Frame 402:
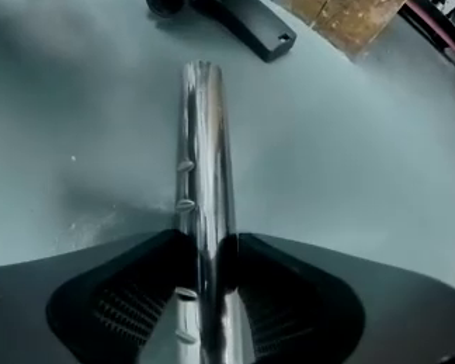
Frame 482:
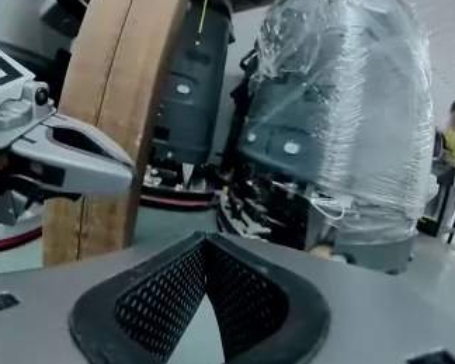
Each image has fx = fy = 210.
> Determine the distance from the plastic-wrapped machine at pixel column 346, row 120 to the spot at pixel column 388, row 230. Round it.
Around 40 cm.
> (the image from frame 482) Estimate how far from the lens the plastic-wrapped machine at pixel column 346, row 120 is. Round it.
Around 52 cm.
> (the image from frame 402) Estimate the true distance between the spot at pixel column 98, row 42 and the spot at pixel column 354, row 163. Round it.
Around 27 cm.
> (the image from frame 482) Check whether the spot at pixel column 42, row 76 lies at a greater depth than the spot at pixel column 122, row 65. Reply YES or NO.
YES.
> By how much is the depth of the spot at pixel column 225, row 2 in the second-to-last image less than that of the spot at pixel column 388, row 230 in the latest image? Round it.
46 cm.
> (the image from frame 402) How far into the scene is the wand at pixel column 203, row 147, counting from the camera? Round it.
Around 12 cm.
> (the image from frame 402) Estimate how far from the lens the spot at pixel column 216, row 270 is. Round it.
Around 10 cm.
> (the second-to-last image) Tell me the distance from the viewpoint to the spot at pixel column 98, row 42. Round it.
Around 15 cm.
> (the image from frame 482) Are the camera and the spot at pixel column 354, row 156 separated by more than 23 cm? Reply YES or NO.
YES.
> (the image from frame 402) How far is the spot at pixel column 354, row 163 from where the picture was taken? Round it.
Around 19 cm.
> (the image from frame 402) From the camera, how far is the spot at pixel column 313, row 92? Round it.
Around 20 cm.
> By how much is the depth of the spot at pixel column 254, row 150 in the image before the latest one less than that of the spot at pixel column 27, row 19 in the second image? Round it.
8 cm.
